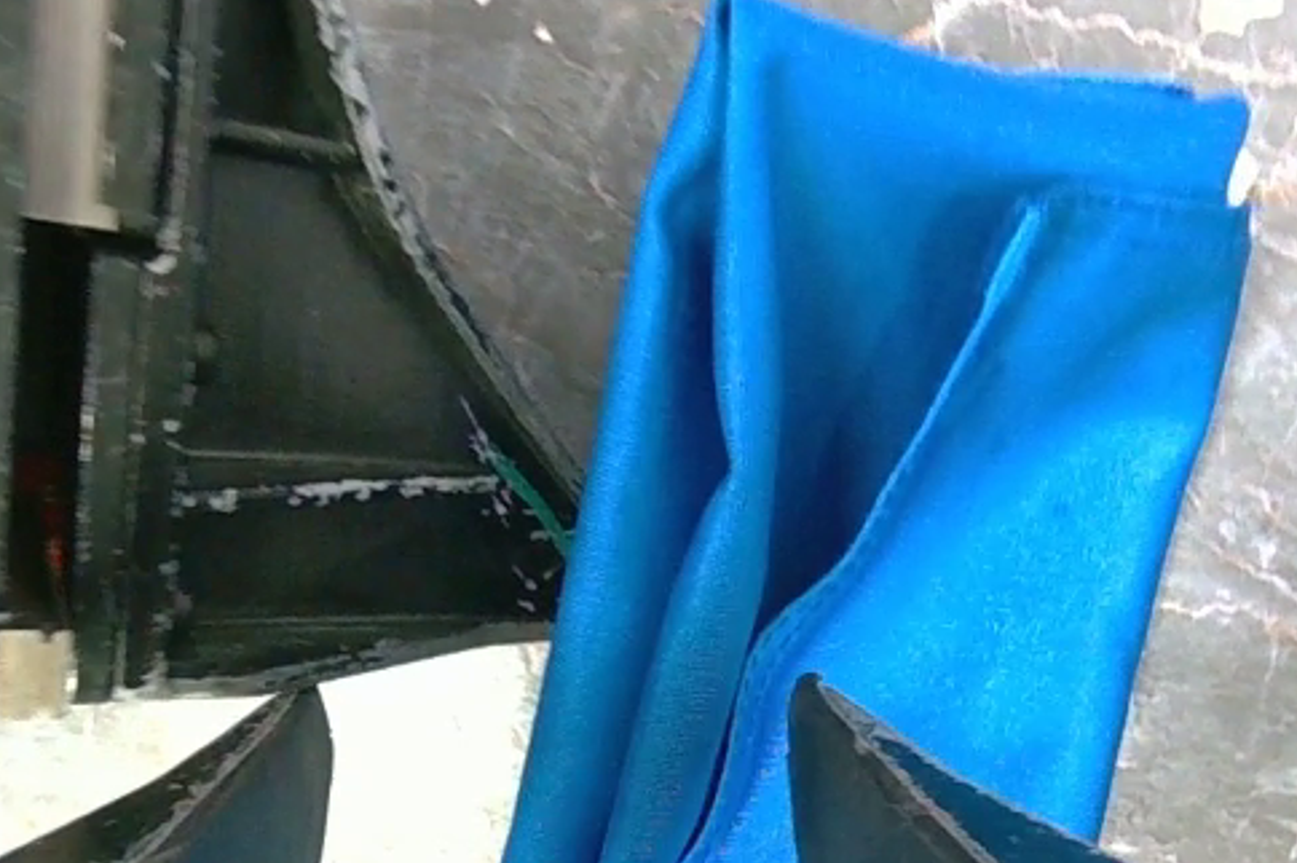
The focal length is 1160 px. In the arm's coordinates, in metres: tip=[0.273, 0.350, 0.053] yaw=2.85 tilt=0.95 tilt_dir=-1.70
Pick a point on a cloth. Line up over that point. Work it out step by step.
Cloth: pixel (941, 247)
Spot straight below the gripper: (582, 703)
Offset right in the picture ≈ 0.050 m
Offset up in the picture ≈ 0.065 m
Picture right, in the arm's axes = (cos(yaw), sin(yaw)) = (cos(2.85), sin(2.85)) = (-0.958, 0.287)
Picture up, in the arm's axes = (-sin(yaw), cos(yaw)) = (-0.287, -0.958)
Move = offset right * picture right + offset up * picture up = 0.050 * (-0.958, 0.287) + 0.065 * (-0.287, -0.958) = (-0.067, -0.048) m
Goal = tip + move = (0.273, 0.350) + (-0.067, -0.048) = (0.206, 0.302) m
Distance to move = sqrt((-0.067)^2 + (-0.048)^2) = 0.082 m
Lined up to begin with (within 0.02 m)? 0.082 >= 0.02, so no
